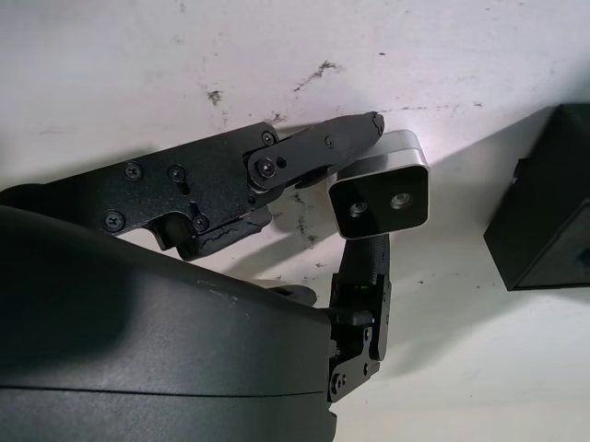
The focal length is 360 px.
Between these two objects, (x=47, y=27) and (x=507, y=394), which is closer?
(x=47, y=27)

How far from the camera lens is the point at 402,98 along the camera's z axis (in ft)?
0.46

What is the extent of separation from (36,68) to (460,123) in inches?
6.33

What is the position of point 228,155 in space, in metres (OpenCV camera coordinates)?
(-0.019, -0.017, 0.092)

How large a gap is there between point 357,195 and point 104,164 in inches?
4.34

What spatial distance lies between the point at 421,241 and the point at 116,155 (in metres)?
0.17

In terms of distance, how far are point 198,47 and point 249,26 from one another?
0.062 feet

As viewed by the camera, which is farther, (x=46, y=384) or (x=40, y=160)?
(x=40, y=160)

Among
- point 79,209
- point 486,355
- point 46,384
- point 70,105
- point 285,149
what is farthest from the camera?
point 486,355

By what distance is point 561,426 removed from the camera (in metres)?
0.68

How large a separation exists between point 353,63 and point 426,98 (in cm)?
3.3

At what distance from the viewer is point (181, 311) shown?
0.06 m

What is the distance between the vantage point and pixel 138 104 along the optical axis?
0.450ft

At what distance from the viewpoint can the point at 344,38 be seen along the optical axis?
4.80 inches

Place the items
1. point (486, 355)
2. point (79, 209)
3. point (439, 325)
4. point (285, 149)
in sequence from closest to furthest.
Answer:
point (79, 209) → point (285, 149) → point (439, 325) → point (486, 355)

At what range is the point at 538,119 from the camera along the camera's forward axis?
0.15m

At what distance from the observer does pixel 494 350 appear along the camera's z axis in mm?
386

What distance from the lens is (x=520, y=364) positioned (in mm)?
431

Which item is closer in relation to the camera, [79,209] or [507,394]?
[79,209]

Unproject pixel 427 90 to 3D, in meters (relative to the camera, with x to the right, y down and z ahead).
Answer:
(0.048, -0.050, 0.138)

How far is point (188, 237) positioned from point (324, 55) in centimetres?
8.0

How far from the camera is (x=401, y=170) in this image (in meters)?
0.13

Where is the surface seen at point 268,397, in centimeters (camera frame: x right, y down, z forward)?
(-0.7, 3.7, 7.6)
